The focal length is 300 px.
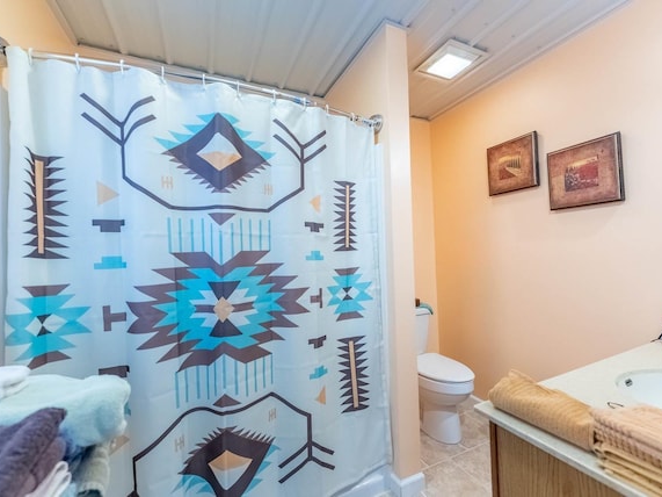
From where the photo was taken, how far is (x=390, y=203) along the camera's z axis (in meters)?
1.49

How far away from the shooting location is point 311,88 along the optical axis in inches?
81.5

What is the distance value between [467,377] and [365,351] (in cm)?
71

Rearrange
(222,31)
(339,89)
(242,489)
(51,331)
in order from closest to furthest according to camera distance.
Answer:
(51,331) < (242,489) < (222,31) < (339,89)

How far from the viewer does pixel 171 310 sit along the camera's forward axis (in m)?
1.13

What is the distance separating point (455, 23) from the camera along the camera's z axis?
1467 millimetres

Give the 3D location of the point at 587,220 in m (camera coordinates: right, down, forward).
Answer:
(1.37, -0.15, 1.51)

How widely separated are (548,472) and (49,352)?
1481mm

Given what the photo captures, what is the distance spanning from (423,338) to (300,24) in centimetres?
204

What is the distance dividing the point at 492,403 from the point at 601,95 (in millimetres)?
1652

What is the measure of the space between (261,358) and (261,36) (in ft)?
5.28

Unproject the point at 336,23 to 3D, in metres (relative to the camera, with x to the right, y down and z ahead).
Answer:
(0.03, -1.13, 1.48)

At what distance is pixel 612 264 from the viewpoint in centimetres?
142

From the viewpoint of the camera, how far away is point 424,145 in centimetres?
249

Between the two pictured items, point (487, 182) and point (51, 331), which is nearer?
point (51, 331)

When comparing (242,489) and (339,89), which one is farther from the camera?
(339,89)

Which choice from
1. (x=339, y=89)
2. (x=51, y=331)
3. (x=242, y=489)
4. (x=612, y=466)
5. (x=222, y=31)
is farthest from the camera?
(x=339, y=89)

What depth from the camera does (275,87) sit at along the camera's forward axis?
6.74 ft

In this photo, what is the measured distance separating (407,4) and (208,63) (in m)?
1.18

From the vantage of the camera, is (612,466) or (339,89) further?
(339,89)

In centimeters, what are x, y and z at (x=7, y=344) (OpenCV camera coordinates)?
(-97, 29, 94)

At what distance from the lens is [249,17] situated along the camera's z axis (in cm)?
146

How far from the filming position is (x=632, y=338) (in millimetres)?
1352
